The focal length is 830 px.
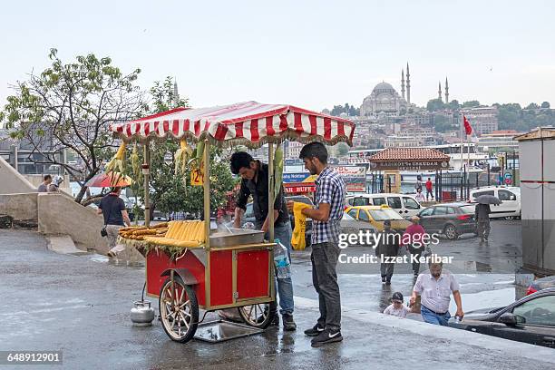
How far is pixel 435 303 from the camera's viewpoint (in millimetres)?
10789

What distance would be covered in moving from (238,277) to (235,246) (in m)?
0.31

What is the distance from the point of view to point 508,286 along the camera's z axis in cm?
1805

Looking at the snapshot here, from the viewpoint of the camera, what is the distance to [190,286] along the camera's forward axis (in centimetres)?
795

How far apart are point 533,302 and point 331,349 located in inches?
121

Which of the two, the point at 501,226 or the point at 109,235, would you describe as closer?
the point at 109,235

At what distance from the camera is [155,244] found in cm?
846

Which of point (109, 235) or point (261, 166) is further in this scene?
point (109, 235)

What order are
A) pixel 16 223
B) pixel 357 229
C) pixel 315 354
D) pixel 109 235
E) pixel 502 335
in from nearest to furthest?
pixel 315 354
pixel 502 335
pixel 109 235
pixel 16 223
pixel 357 229

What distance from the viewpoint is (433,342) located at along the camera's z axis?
781 cm

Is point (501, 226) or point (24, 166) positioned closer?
point (501, 226)

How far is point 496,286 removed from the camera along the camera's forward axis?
18.1 metres

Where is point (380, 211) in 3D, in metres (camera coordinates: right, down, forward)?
(3.51, 0.91, 28.27)

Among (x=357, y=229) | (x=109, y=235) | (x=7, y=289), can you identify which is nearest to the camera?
(x=7, y=289)

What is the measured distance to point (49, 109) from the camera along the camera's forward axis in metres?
22.2

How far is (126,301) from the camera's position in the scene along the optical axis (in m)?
10.6

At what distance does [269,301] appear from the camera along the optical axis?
27.4 feet

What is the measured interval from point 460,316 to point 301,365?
13.3ft

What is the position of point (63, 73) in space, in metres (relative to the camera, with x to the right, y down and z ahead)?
(-5.66, -2.94, 21.98)

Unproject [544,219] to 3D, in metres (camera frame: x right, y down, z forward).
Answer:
(5.63, 0.72, 17.48)

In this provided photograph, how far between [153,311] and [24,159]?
30.5 m

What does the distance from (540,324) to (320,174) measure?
10.6 ft

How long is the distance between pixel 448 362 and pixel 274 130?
2.62 m
